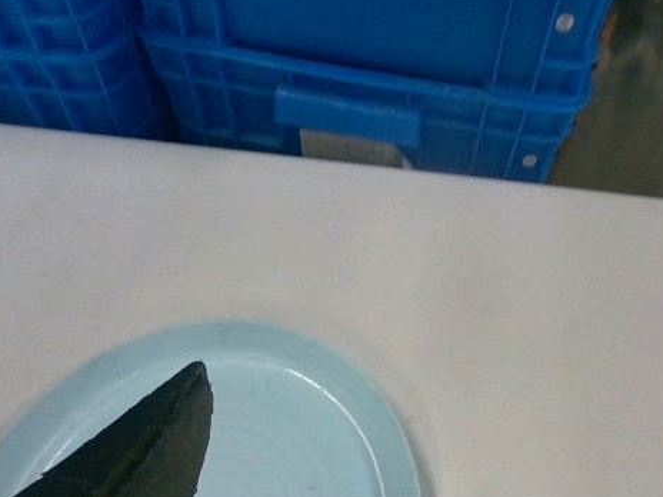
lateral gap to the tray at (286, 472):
0.06 m left.
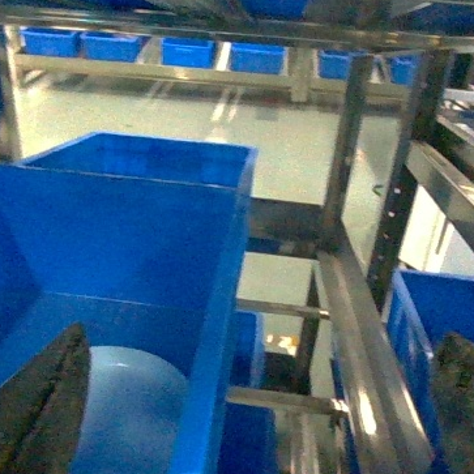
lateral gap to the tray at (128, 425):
0.09 m left.
